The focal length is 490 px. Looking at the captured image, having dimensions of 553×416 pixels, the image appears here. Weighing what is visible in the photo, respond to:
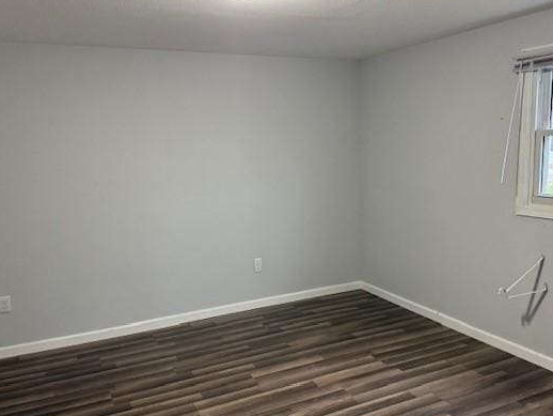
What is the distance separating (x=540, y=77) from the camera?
10.3ft

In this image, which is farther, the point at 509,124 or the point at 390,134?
the point at 390,134

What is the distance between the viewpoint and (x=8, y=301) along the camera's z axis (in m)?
3.57

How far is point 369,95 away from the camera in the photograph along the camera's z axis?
4.63 meters

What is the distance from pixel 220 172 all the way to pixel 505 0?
2420mm

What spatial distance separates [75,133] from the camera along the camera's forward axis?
3689 millimetres

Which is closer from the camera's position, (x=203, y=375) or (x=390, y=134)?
(x=203, y=375)

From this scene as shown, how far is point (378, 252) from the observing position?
15.5 ft

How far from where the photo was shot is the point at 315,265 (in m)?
4.74

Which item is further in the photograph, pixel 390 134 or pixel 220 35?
pixel 390 134

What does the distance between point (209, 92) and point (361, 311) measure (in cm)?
229

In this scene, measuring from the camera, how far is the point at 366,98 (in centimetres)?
467

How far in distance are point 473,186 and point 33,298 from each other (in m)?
3.37

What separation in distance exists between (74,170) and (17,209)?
0.48 m

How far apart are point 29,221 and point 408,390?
287cm

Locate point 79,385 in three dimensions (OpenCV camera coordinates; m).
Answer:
(-1.27, 1.15, 3.15)

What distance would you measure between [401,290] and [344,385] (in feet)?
5.27

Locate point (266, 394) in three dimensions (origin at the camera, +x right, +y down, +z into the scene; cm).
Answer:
(-6, 113, 298)

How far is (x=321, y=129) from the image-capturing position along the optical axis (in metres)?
4.62

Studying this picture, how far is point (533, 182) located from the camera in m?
3.24

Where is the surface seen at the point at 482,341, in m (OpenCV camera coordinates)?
(1.51, 0.98, 3.63)
